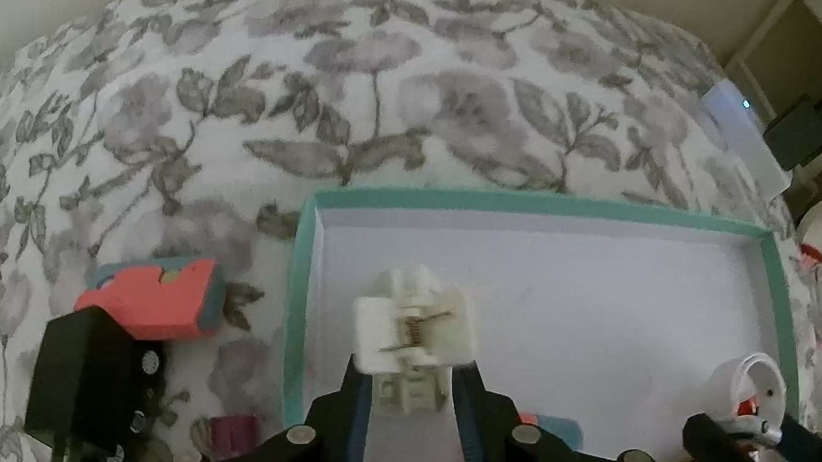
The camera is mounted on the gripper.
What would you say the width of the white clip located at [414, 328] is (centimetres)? ~3.4 centimetres
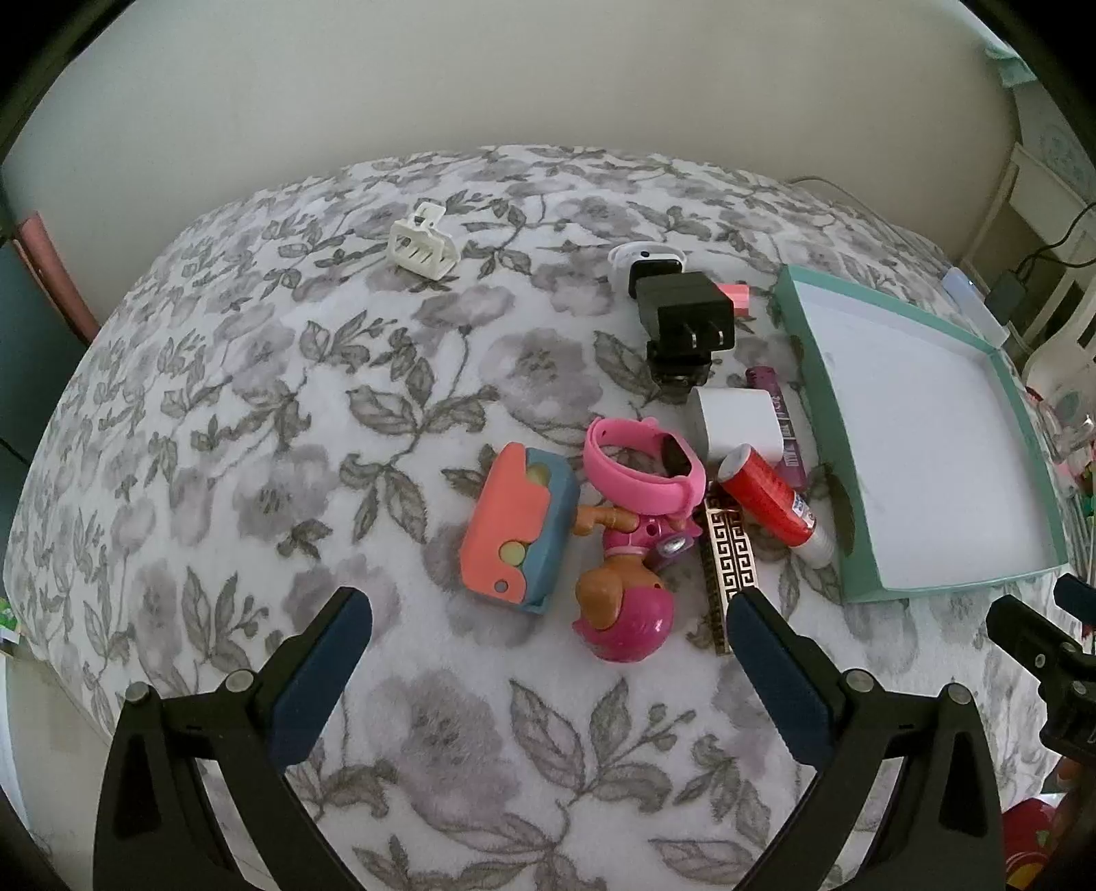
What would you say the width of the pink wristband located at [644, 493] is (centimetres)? ~5.2 centimetres
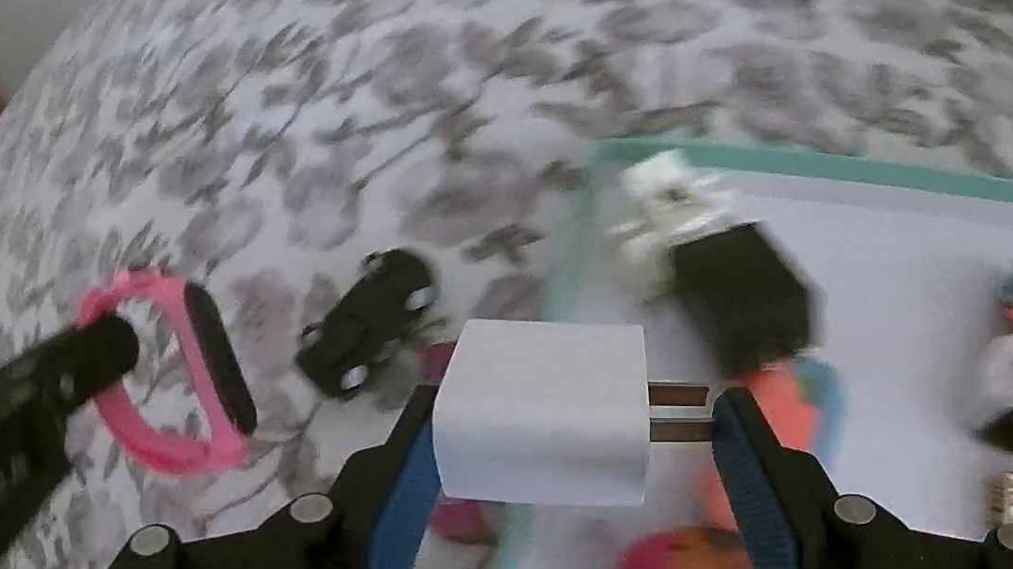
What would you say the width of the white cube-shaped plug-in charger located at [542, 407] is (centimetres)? ~4.2 centimetres
